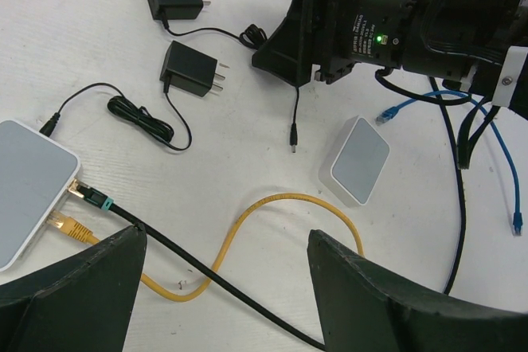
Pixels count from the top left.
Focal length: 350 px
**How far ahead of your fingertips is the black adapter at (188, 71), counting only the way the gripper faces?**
About 22 cm.

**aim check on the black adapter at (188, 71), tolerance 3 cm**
No.

